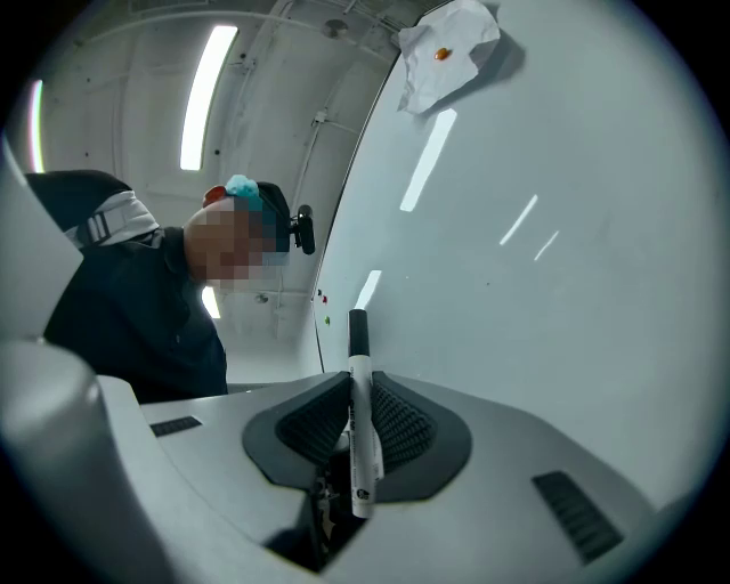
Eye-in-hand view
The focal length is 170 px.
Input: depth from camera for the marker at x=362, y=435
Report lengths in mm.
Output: 97 mm.
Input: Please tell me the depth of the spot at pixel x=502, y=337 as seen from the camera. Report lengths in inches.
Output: 5.1 in.
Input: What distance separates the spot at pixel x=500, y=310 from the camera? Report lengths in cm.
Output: 13.4 cm.
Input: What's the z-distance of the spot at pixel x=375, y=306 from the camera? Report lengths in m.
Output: 0.323 m.
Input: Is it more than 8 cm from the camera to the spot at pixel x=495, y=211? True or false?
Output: True.
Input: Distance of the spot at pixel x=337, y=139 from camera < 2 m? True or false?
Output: True.
